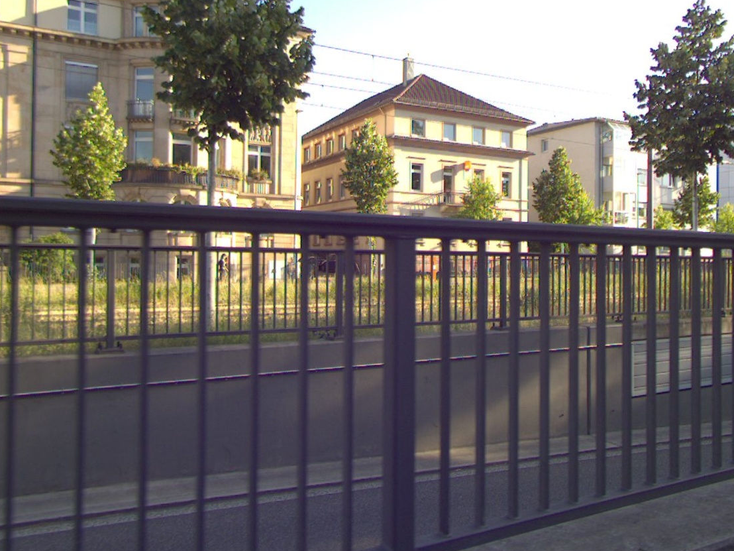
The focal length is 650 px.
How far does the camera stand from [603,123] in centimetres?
5778

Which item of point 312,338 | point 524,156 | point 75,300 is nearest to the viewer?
point 312,338

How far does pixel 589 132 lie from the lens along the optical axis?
5730 centimetres

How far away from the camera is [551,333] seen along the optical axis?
29.2 ft

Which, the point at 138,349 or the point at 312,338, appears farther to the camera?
the point at 312,338

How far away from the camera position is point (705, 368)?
35.0ft

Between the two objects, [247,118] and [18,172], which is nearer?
[247,118]

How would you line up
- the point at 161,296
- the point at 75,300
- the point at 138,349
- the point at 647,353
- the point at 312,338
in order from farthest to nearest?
the point at 161,296
the point at 75,300
the point at 647,353
the point at 312,338
the point at 138,349

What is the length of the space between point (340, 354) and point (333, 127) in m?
50.8

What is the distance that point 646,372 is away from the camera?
392 inches

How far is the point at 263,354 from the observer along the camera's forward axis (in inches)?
275

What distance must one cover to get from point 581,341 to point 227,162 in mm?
34152

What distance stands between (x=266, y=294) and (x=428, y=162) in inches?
1245

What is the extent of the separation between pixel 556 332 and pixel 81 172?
16.5 meters

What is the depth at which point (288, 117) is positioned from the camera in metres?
43.9

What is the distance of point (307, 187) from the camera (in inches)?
2428

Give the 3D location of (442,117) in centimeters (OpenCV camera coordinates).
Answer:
(589, -1174, 4964)

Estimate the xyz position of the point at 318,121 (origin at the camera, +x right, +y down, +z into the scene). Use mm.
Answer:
(-4984, -15215, 66510)

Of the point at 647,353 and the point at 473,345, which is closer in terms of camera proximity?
the point at 473,345

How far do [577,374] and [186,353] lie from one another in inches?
217

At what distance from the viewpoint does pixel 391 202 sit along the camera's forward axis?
47683mm

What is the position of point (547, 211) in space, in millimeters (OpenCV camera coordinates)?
(8150, -2787, 29096)

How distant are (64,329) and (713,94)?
11.7 m
